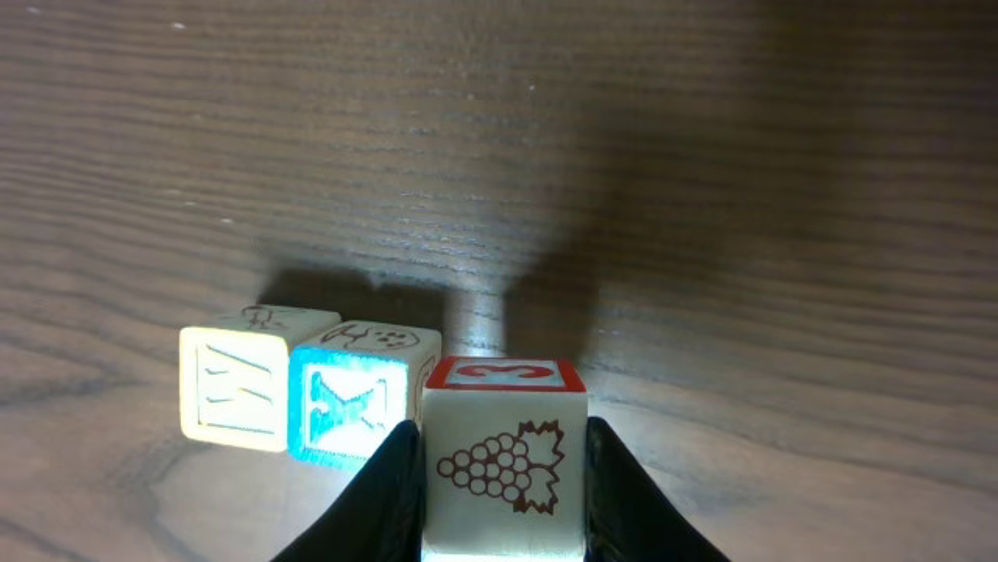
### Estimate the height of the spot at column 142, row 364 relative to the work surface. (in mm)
0 millimeters.

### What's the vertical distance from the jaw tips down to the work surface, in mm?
51 millimeters.

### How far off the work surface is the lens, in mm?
139 millimeters.

